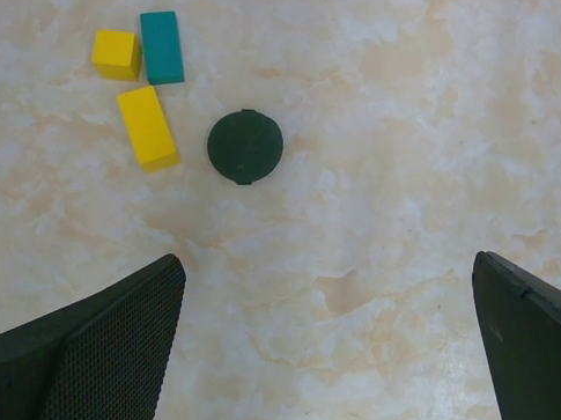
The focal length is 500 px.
Question: Hey, in this wrist-cam shot, is the teal block at (x=161, y=27) down or up from the dark green round disc at (x=245, y=133)? Answer in JSON.
Answer: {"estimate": "up"}

Question: Considering the gripper fingers open to 38 mm, is the dark green round disc at (x=245, y=133) narrow enough to fit between them? Answer in JSON.
Answer: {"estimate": false}

Question: Must the teal block at (x=161, y=27) go left or right to be in the horizontal centre of the picture? Answer in JSON.
Answer: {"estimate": "right"}

